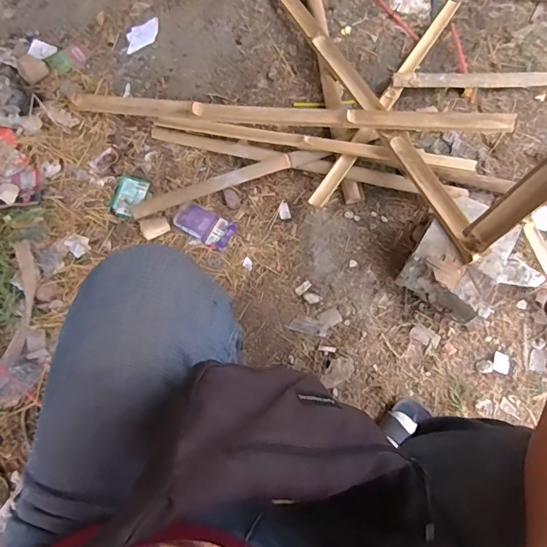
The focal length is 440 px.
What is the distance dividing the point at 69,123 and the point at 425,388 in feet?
2.992

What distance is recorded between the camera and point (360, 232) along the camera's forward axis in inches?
35.65

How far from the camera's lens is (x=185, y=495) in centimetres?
25.4

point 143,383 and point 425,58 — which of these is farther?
point 425,58

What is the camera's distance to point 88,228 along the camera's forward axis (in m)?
0.913

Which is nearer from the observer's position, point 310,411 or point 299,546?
point 310,411

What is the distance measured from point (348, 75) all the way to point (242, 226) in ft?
1.290

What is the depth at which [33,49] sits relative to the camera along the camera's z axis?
3.302ft

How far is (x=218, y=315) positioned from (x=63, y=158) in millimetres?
690

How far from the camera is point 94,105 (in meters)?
0.977

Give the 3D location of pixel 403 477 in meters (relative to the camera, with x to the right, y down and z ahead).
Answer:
(0.105, 0.164, 0.354)

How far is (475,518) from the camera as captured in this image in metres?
0.335

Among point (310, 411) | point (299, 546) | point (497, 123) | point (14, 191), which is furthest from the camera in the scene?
point (14, 191)

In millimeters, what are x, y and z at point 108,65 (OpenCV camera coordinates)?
(-378, -476, 1005)

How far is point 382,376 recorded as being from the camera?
0.810m

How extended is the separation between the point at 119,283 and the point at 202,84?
0.714 m

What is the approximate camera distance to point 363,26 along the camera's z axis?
3.448ft

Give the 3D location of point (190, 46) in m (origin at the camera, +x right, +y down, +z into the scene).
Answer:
(-0.194, -0.528, 1.025)

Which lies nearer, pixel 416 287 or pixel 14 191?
pixel 416 287

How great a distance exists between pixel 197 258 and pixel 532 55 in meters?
0.872

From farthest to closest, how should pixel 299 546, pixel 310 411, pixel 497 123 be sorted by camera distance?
pixel 497 123 > pixel 299 546 > pixel 310 411

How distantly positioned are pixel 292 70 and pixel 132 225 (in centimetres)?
50.5

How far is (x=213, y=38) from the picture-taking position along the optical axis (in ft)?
3.392
